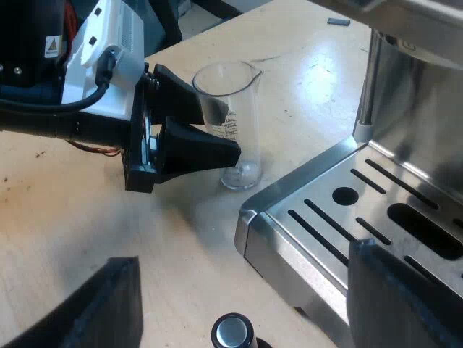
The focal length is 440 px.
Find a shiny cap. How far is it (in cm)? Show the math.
Location: (233, 333)
Opposite edges: (211, 330), (253, 330)
Size in pixels = 253 − 211 = 42 px
True size ≈ 2.4 cm
Distance from the camera = focal length × true size ÷ size in pixels = 440 × 2.4 ÷ 42 = 25.1 cm
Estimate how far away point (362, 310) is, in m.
0.110
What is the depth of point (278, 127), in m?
0.489
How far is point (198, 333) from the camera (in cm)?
33.3
